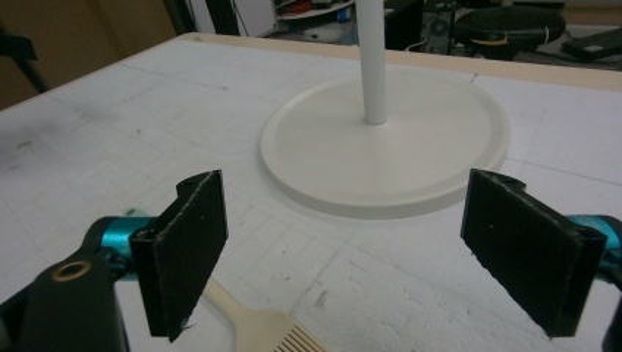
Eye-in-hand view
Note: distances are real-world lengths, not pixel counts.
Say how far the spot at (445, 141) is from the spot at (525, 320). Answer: 13.1 centimeters
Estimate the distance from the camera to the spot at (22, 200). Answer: 29.9 centimeters
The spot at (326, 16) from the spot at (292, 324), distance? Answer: 293.4 centimeters
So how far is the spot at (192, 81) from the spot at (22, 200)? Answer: 25.1 centimeters
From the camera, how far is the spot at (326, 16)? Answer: 271.8 centimeters
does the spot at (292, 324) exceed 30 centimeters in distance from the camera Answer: No
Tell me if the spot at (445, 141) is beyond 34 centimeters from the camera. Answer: No
